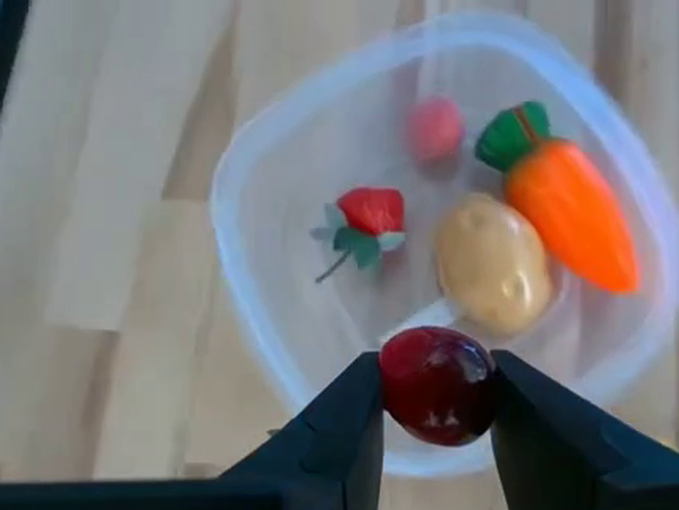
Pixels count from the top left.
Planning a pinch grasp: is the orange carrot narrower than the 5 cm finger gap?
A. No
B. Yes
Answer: B
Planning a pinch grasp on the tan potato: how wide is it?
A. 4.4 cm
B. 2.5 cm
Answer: A
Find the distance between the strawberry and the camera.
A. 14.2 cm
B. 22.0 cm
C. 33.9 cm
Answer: B
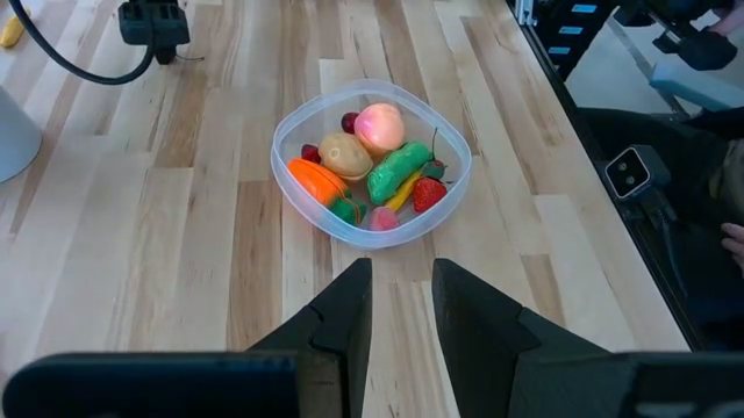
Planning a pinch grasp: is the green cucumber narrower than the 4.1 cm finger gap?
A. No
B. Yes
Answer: B
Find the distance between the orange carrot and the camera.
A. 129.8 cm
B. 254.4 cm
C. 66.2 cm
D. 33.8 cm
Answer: D
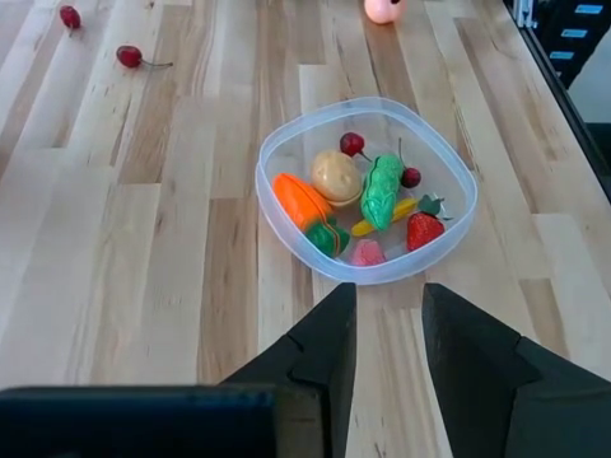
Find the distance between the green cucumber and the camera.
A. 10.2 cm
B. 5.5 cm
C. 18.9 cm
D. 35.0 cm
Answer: D
